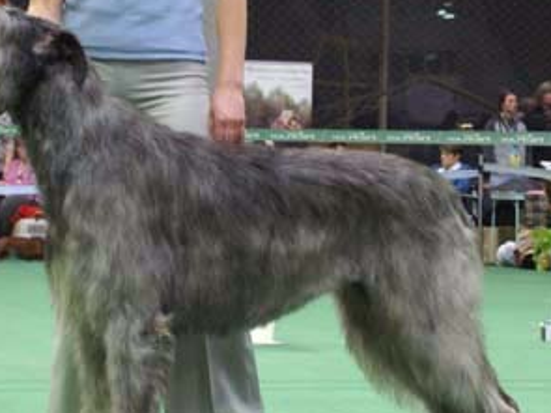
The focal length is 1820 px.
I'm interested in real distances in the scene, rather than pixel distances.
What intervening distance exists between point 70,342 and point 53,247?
24 centimetres

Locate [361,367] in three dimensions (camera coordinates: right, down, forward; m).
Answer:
(0.22, 0.42, 4.73)

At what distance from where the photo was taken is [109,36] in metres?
4.51

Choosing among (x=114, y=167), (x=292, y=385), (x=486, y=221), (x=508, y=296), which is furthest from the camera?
(x=486, y=221)

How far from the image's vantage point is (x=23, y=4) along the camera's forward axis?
18.2 metres

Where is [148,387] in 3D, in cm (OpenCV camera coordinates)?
(-29, 41, 415)

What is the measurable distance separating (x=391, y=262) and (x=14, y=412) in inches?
79.9

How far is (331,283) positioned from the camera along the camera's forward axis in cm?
446

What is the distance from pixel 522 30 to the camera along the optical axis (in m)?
19.2

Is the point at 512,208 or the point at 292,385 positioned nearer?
the point at 292,385

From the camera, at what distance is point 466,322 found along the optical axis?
14.9ft

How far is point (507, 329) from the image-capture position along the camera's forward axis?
9.33 meters

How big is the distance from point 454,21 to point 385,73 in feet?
3.10

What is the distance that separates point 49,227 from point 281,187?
21.9 inches

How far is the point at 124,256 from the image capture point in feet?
13.6

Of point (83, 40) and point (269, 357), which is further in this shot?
point (269, 357)

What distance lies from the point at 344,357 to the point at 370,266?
3.28 m

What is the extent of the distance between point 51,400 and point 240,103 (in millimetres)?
878

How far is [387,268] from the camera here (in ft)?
14.7

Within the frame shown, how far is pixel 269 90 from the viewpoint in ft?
59.3

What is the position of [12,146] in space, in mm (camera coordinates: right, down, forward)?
(-2290, -521, 15890)

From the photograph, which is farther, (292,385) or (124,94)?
(292,385)

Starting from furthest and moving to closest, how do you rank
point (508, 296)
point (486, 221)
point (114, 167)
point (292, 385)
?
point (486, 221)
point (508, 296)
point (292, 385)
point (114, 167)
